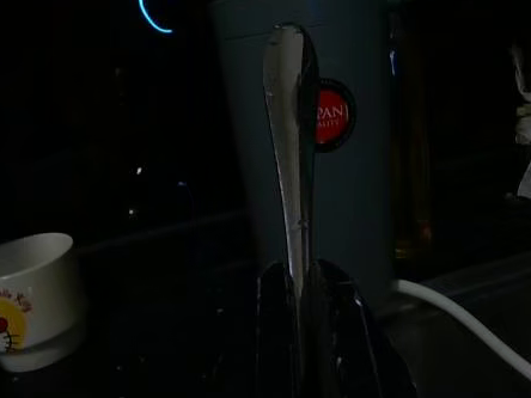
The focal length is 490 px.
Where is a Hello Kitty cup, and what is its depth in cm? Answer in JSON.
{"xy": [19, 288], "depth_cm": 34.7}
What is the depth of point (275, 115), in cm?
11.2
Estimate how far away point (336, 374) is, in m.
0.070
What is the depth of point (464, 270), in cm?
43.7
